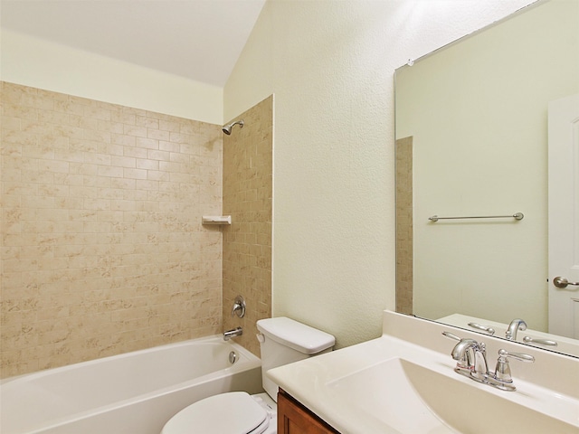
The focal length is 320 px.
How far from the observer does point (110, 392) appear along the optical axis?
6.72 feet

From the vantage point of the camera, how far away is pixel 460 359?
0.83m

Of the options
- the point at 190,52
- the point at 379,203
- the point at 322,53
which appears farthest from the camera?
the point at 190,52

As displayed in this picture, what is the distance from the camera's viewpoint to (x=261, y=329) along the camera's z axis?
1.64m

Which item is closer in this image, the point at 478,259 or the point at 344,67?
the point at 478,259

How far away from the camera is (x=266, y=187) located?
2.02 metres

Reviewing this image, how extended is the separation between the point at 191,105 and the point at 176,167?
52 centimetres

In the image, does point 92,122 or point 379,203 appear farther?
point 92,122

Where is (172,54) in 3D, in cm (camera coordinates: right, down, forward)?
(-84, -116, 227)

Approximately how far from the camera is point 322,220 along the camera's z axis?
5.17 feet

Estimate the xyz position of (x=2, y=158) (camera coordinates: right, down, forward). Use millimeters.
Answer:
(-1683, -342, 1866)

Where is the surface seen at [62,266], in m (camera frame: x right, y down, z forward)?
(-1.44, 0.31, 2.03)

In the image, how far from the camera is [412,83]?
1.17 metres

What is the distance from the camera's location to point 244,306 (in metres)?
2.25

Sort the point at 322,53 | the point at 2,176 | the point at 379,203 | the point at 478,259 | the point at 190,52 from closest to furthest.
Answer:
the point at 478,259 < the point at 379,203 < the point at 322,53 < the point at 2,176 < the point at 190,52

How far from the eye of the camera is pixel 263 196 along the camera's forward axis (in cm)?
205

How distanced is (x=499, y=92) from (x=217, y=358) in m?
2.33

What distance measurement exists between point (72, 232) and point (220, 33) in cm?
166

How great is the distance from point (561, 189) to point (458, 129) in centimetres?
34

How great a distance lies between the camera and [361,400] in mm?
883

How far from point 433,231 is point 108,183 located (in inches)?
80.8

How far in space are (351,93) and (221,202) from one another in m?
1.54

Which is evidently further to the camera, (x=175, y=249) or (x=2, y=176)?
(x=175, y=249)
